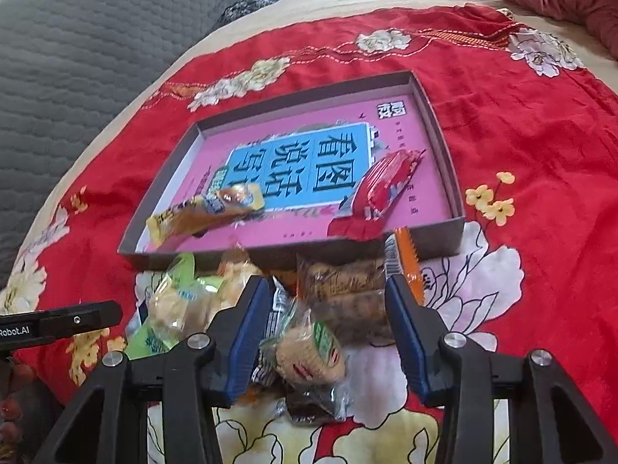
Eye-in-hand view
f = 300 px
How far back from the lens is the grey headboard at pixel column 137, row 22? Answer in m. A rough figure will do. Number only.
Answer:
0.73
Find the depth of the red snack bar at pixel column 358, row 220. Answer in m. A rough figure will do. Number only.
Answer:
0.19
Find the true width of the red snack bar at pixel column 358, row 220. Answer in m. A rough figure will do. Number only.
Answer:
0.03
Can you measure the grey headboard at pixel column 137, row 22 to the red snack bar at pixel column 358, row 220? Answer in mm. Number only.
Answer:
1059
